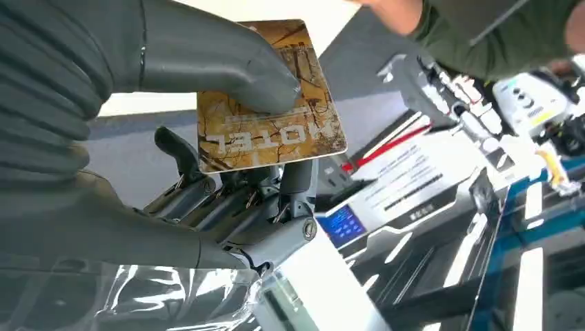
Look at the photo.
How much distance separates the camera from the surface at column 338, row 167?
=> Around 161.8 centimeters.
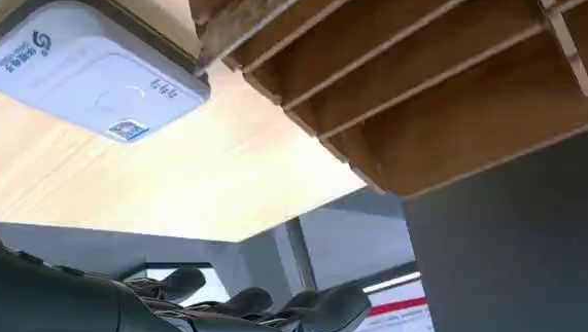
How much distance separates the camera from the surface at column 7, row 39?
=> Around 22.3 centimeters.
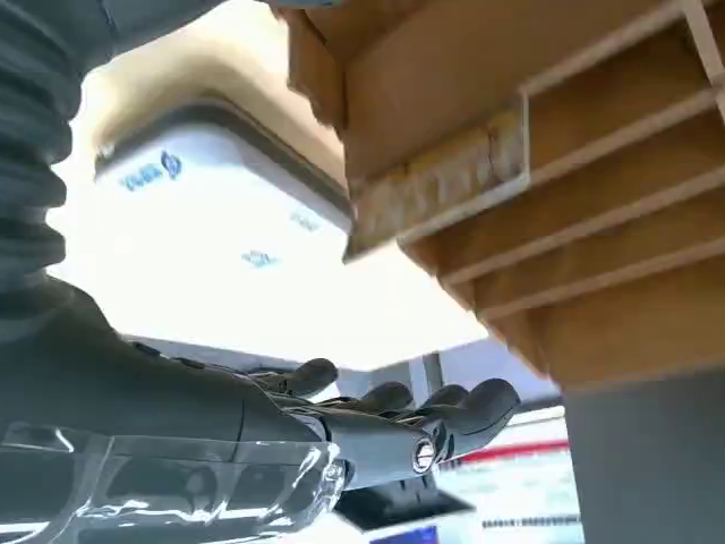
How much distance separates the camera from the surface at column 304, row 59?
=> Around 16.3 centimeters.
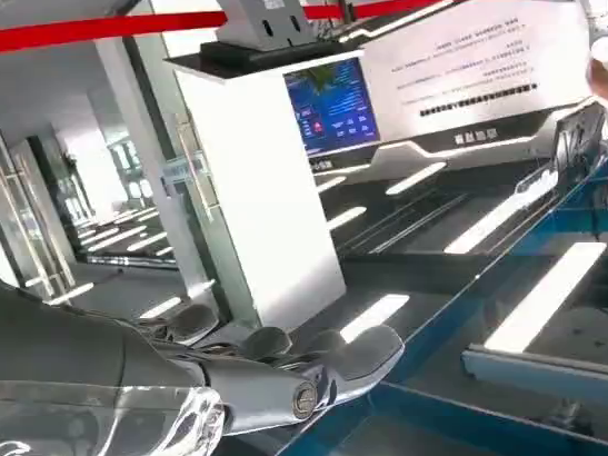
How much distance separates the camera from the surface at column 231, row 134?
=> Around 340.2 centimeters.
